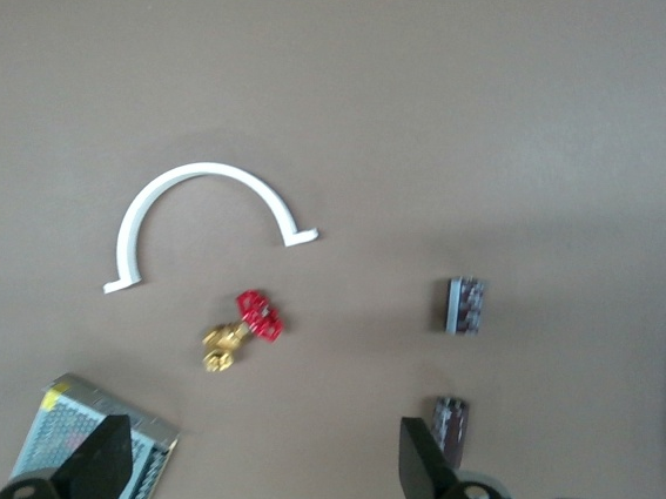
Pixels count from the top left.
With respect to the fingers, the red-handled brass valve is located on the left.
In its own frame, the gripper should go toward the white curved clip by 142 mm to the left and 36 mm up.
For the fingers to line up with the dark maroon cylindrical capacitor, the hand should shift 150 mm to the right.
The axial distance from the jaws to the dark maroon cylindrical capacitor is 236 mm.
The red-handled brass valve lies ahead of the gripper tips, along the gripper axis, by 229 mm.
